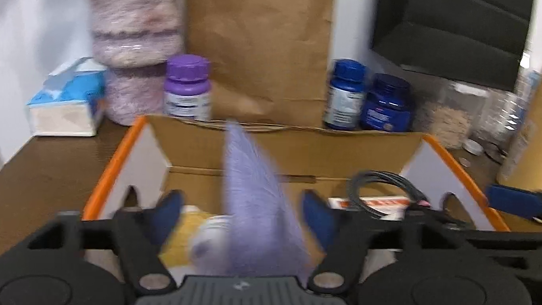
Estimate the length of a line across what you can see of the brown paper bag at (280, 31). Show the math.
Real size ≈ 19.7 cm
Opposite edges: (188, 28), (330, 34)
Size in pixels = √((330 - 188)² + (34 - 28)²) = 142 px
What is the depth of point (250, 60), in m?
0.387
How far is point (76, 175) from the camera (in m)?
0.298
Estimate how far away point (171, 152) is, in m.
0.311
